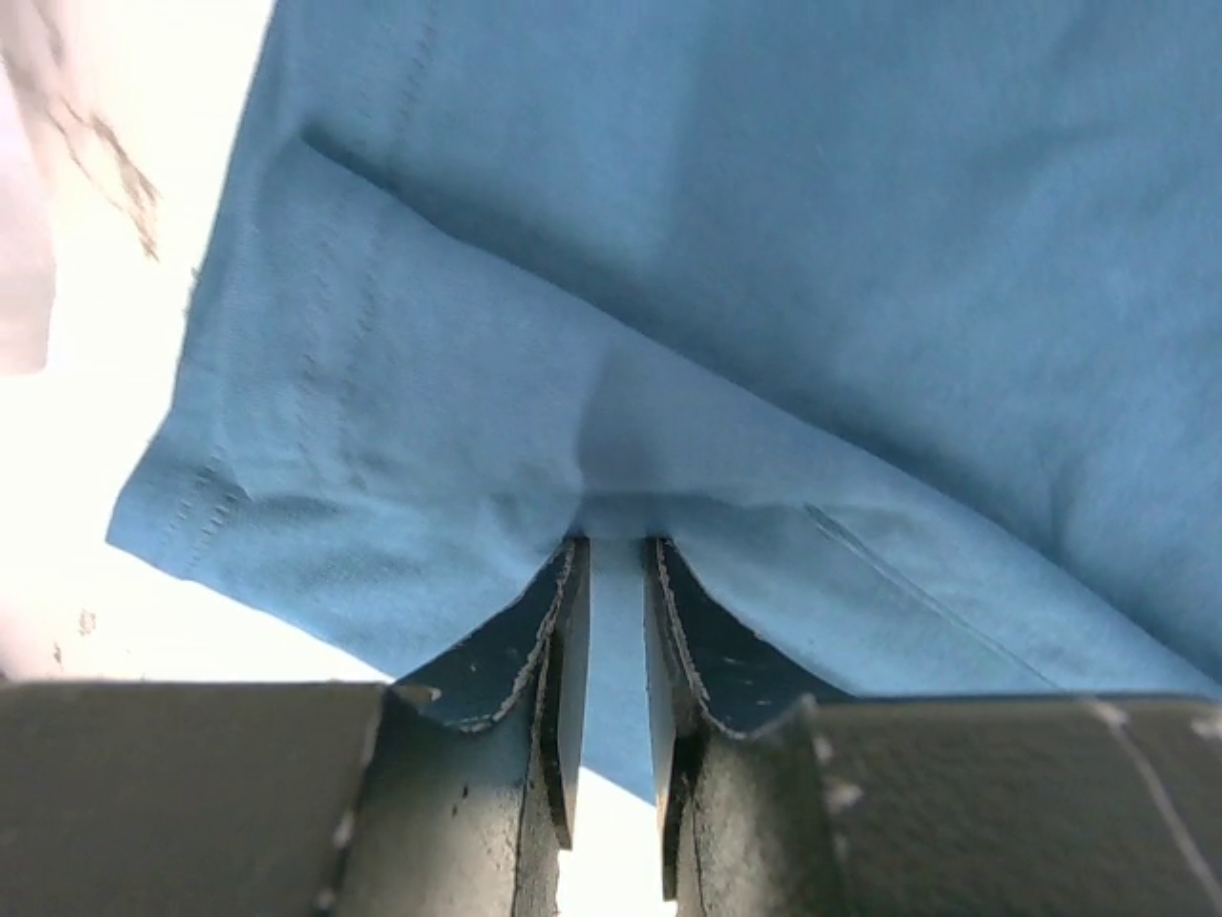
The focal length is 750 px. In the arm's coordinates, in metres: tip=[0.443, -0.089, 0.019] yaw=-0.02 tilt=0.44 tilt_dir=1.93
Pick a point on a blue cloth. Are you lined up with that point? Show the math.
Blue cloth: at (829, 295)
Going straight down, the gripper lands at: (613, 555)
Gap right in the picture ≈ 0.035 m
Gap up in the picture ≈ 0.054 m
Picture right, in the arm's axes = (cos(yaw), sin(yaw)) = (cos(-0.02), sin(-0.02)) = (1.000, -0.020)
Picture up, in the arm's axes = (-sin(yaw), cos(yaw)) = (0.020, 1.000)
Move = gap right · picture right + gap up · picture up = 0.035 · (1.000, -0.020) + 0.054 · (0.020, 1.000) = (0.036, 0.053) m
Goal = tip + move = (0.443, -0.089) + (0.036, 0.053) = (0.479, -0.036) m
Distance to move = √(0.036² + 0.053²) = 0.064 m
Lined up (within 0.02 m)? 0.064 ≥ 0.02, so no
